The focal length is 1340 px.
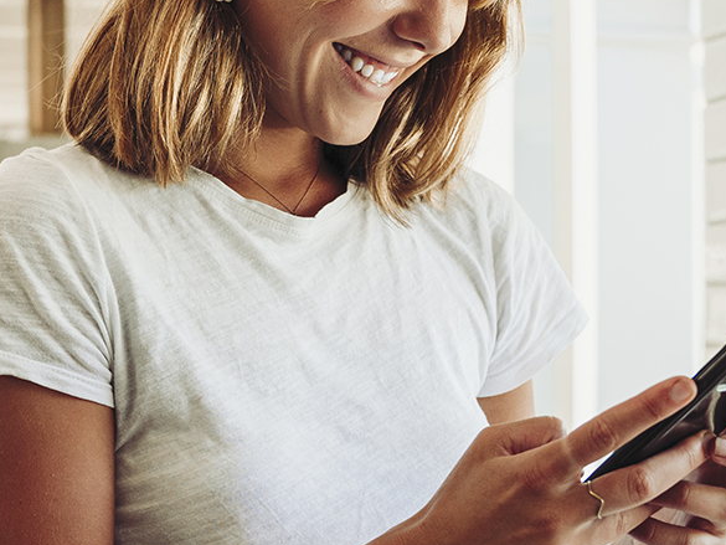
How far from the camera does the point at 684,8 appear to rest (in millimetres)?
2279

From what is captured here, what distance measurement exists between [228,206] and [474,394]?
224 millimetres

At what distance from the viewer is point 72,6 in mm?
5521

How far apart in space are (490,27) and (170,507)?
0.37 metres

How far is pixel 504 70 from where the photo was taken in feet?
3.13

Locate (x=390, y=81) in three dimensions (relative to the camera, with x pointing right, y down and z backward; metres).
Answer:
(0.01, -0.11, -0.78)

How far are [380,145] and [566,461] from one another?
33 centimetres

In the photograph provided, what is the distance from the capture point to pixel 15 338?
2.04 feet

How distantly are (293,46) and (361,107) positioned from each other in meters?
0.05

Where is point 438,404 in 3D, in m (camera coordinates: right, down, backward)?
(0.04, 0.08, -0.82)

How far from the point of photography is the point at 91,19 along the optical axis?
2.82 ft

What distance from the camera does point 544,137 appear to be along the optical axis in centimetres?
224

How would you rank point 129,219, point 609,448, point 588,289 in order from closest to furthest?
1. point 609,448
2. point 129,219
3. point 588,289

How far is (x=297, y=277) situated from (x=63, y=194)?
0.16 meters

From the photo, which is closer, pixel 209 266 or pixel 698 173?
pixel 209 266

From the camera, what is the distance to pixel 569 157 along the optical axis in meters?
2.06

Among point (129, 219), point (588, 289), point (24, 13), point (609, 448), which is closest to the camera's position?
point (609, 448)

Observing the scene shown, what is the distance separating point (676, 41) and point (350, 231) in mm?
1613

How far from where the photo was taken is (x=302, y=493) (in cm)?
74

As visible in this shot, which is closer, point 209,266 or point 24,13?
point 209,266

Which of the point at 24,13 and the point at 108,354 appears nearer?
the point at 108,354

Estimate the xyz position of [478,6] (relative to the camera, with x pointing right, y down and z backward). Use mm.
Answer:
(65, -156, -807)

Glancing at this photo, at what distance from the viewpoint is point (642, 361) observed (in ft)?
7.36
